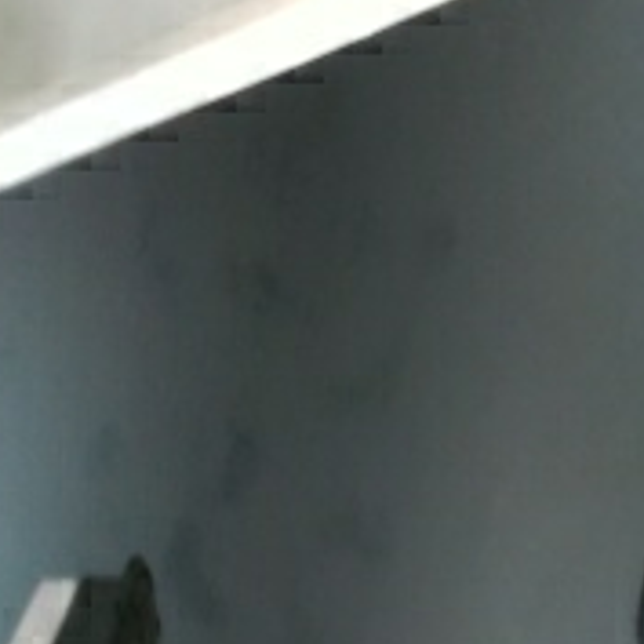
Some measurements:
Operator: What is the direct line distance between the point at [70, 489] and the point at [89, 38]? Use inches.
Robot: ~3.1 in
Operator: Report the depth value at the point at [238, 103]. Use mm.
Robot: ~151 mm
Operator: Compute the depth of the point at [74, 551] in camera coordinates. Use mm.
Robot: ~187 mm
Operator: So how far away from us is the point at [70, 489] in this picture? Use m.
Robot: ~0.181 m
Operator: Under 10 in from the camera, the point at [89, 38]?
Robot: yep
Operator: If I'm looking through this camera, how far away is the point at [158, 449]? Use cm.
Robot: ~17.7 cm
